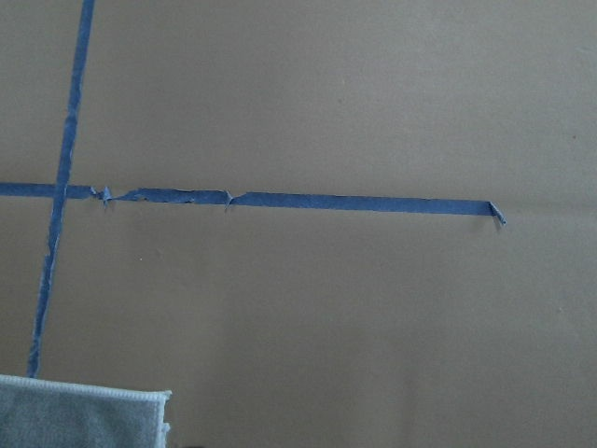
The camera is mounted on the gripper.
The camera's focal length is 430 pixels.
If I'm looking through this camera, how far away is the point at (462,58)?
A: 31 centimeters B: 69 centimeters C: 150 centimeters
A
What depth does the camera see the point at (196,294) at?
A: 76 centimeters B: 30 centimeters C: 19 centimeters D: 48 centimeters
B
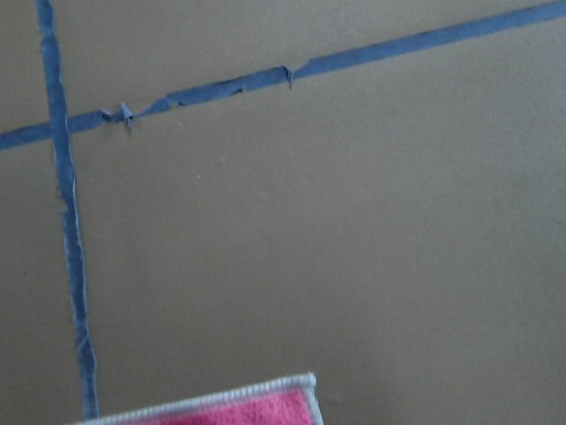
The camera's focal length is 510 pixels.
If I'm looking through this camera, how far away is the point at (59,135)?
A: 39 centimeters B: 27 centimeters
B
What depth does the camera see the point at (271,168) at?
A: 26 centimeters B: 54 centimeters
A
